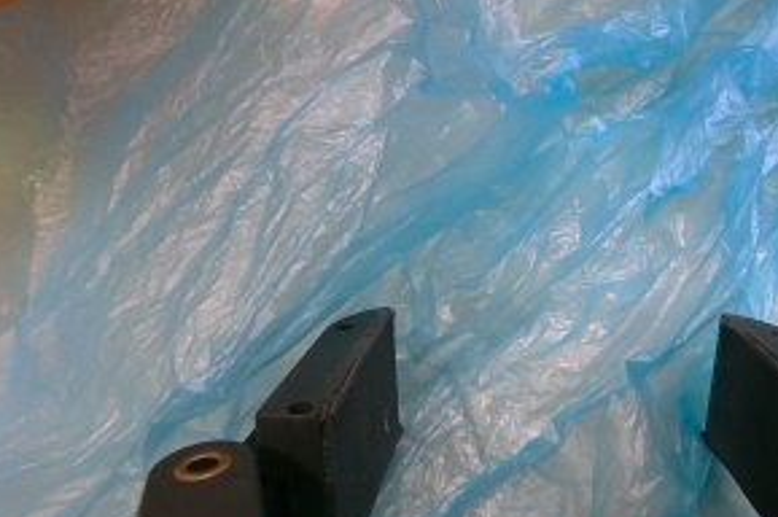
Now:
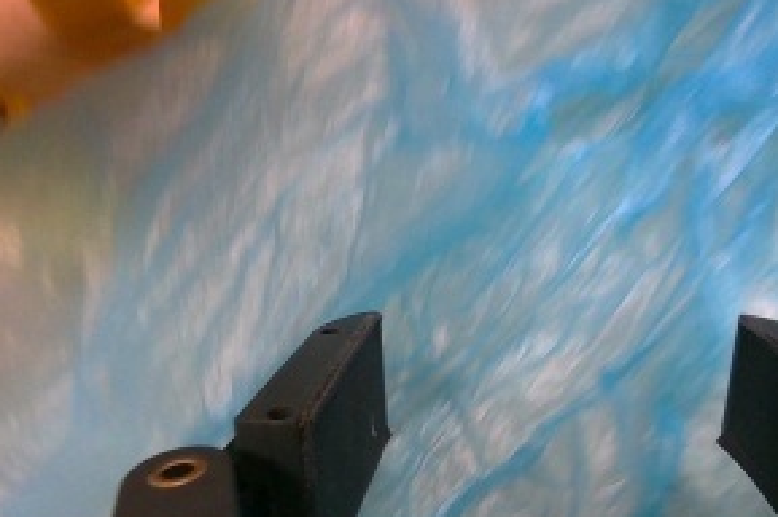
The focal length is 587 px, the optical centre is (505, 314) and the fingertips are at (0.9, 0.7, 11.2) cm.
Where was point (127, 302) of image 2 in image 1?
[86, 247]
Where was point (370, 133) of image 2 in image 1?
[388, 73]
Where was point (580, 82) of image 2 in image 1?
[611, 47]
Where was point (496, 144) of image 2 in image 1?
[525, 101]
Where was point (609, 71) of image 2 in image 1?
[642, 40]
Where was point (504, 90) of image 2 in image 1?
[530, 47]
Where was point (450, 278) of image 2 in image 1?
[459, 248]
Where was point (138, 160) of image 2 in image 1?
[109, 85]
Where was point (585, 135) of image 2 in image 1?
[609, 109]
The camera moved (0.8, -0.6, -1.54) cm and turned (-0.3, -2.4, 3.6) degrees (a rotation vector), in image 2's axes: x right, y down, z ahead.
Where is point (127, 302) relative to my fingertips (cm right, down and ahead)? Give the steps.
Match in image 1: (86, 247)
Lens distortion: small
Corrected for the turn = (86, 247) rotated by (0.3, 2.4, -3.6) degrees = (119, 271)
Shift in y = 271 - 302 = -31 px
Pixels from centre = 271 - 314 = -43 px
Depth = (focal length * move down - pixels from centre * move ahead) / shift = (587 * (-0.6) - (-43) * (-1.54)) / (-31) = (-352.2 - 66.22) / (-31) = -418.42 / (-31) = 13.5 cm
Right of the camera = (x - centre x) * depth / focal length = (127 - 505) * 13.5 / 587 = -8.7 cm
Down from the camera = (y - centre y) * depth / focal length = (302 - 314) * 13.5 / 587 = -0.3 cm
Offset = (right, down, depth) - fingertips = (-8.7, -0.3, 13.5) - (0.9, 0.7, 11.2) = (-9.6, -1.0, 2.3) cm
Between the fingers? no
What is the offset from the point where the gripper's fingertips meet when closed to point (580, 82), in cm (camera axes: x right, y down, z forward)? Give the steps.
Match in image 1: (611, 47)
Lens distortion: small
Corrected for the turn = (611, 47) rotated by (0.3, 2.4, -3.6) degrees = (620, 34)
Shift in y = 34 - 82 = -48 px
Pixels from centre = 34 - 314 = -280 px
Depth = (focal length * move down - pixels from centre * move ahead) / shift = (587 * (-0.6) - (-280) * (-1.54)) / (-48) = (-352.2 - 431.2) / (-48) = -783.4 / (-48) = 16.3 cm
Right of the camera = (x - centre x) * depth / focal length = (580 - 505) * 16.3 / 587 = 2.1 cm
Down from the camera = (y - centre y) * depth / focal length = (82 - 314) * 16.3 / 587 = -6.4 cm
Offset = (right, down, depth) - fingertips = (2.1, -6.4, 16.3) - (0.9, 0.7, 11.2) = (1.2, -7.1, 5.1) cm
Between the fingers? no
